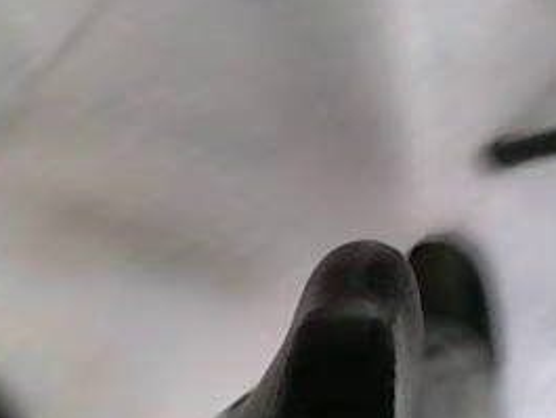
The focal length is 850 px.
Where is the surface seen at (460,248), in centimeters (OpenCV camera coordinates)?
(13.6, 3.0, 61.8)

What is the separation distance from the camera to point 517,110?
24.30 inches

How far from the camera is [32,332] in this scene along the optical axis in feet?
2.191

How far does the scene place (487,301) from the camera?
2.007ft

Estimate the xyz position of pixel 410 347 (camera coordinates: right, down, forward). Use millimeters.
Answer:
(13, 13, 80)

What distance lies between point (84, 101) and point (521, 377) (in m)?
0.389

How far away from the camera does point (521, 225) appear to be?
61.1cm

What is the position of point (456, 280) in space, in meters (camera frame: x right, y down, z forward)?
(0.131, 0.053, 0.608)

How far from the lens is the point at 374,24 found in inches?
25.23

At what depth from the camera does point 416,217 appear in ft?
2.049

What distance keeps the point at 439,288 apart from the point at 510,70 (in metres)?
0.173

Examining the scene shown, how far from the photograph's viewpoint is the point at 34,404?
0.664 metres

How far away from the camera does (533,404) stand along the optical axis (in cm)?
60.1

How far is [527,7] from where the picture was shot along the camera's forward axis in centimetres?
62.3
